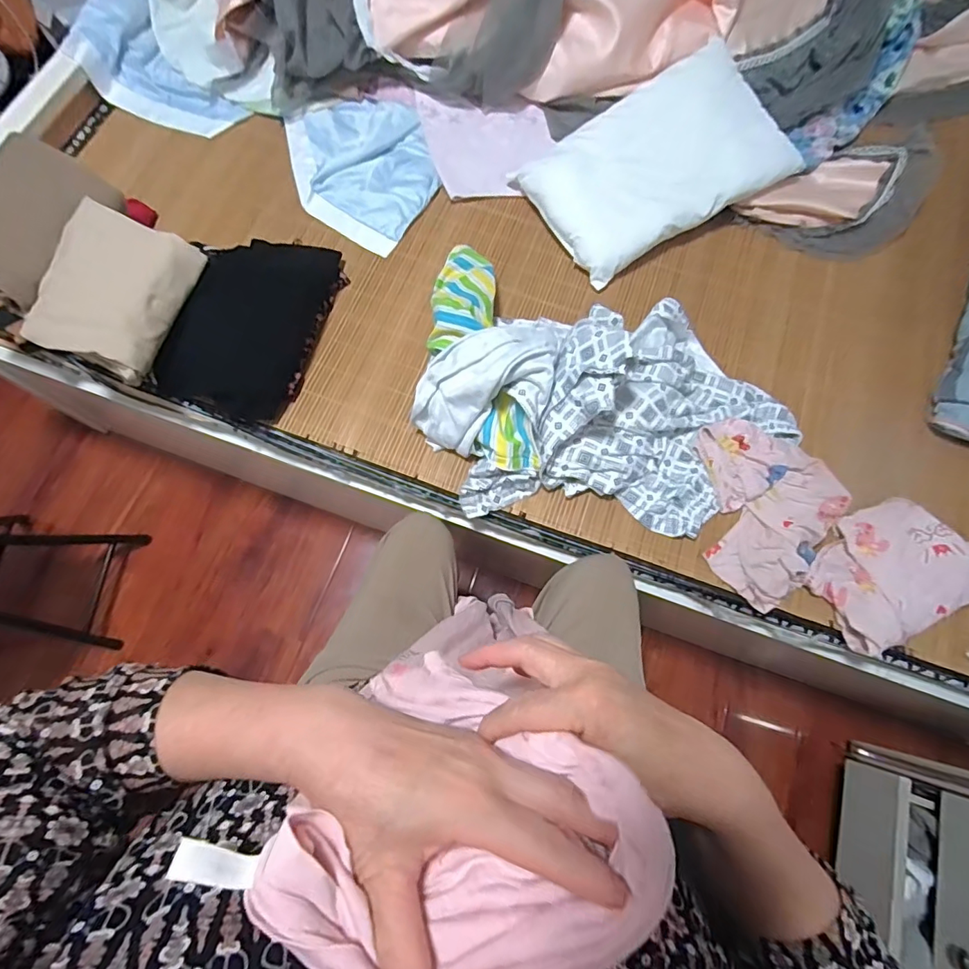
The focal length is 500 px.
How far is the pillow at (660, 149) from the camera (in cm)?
82.8
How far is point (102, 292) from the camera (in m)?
0.64
